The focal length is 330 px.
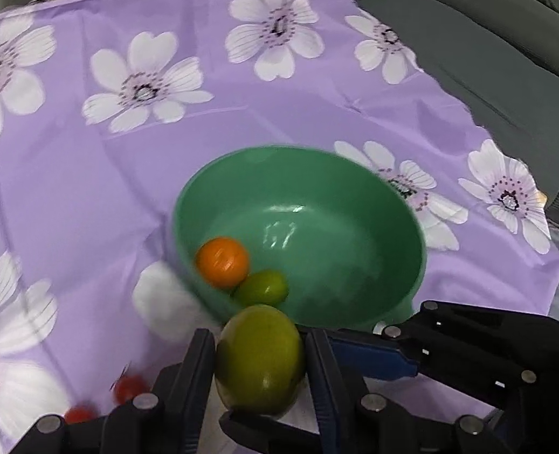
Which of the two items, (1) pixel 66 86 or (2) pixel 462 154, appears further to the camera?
(2) pixel 462 154

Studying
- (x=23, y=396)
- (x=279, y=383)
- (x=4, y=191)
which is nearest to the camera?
(x=279, y=383)

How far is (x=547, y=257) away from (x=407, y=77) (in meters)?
0.47

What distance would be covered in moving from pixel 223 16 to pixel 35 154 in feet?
1.43

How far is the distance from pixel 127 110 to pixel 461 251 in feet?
1.79

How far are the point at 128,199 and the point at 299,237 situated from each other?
0.608 feet

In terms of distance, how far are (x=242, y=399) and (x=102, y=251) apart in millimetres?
230

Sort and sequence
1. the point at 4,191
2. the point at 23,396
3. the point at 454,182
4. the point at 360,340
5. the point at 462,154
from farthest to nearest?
1. the point at 462,154
2. the point at 454,182
3. the point at 4,191
4. the point at 23,396
5. the point at 360,340

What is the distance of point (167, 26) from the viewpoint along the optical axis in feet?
1.65

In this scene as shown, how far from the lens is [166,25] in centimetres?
49.9

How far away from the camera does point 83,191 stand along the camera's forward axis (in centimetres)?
33.3

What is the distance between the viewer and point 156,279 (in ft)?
0.80

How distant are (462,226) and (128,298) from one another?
0.44 meters

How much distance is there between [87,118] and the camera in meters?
0.45

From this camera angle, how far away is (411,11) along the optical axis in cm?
66.6

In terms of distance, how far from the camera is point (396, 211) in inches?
11.57

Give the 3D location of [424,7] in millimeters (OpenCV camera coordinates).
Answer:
(379, -578, 661)

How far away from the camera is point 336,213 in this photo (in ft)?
1.15

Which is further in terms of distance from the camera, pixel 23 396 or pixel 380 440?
pixel 23 396

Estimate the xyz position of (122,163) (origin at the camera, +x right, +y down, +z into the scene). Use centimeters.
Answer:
(-19.2, -8.1, 37.2)

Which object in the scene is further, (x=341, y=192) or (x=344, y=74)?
(x=344, y=74)

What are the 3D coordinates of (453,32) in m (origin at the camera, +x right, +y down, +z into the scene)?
(0.425, -0.486, 0.625)

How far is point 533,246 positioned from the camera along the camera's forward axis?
0.45m
